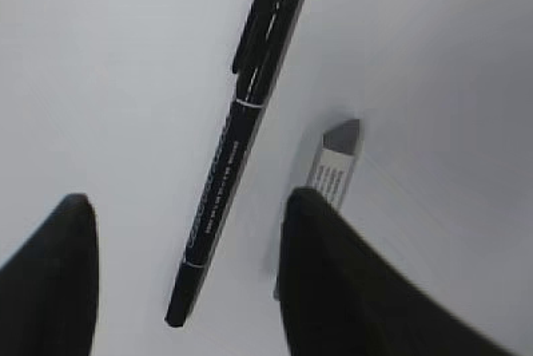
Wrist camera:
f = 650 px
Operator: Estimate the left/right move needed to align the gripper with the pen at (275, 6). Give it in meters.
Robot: Approximately 0.028 meters right.
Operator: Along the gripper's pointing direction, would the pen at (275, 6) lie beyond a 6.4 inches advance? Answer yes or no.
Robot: No
